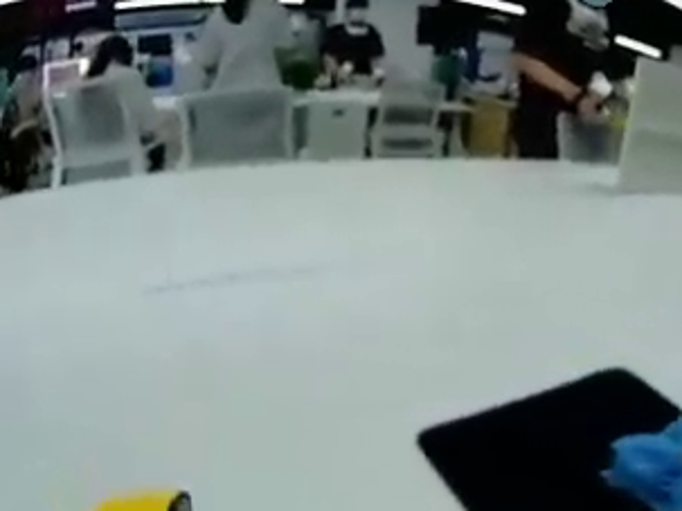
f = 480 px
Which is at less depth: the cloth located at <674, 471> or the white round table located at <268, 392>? Of the two, the cloth located at <674, 471> and the white round table located at <268, 392>, the one nearest the camera is the cloth.
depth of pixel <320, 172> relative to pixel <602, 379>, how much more Taking pixel <602, 379> as the reference, pixel <320, 172> is farther away by 727 millimeters.
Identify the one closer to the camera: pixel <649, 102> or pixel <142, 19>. Between pixel <649, 102> and pixel <142, 19>, the one that comes first in depth is pixel <649, 102>.
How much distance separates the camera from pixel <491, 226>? Looking through the camera, pixel <491, 226> is about 783 millimeters away.
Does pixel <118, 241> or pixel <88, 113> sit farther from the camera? Of pixel <118, 241> and pixel <88, 113>, the camera is farther from pixel <88, 113>.
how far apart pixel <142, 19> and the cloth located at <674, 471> The vector from pixel <142, 19> to the cloth located at <674, 471> has a length of 6917 millimeters.
